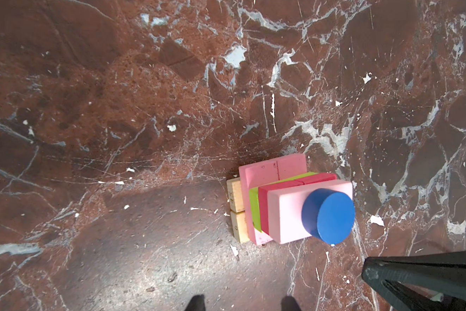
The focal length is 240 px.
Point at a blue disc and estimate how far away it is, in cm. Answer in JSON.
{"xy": [329, 213], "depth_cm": 14.2}
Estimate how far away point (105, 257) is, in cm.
17.4
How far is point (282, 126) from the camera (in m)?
0.226
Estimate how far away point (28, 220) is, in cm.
15.3
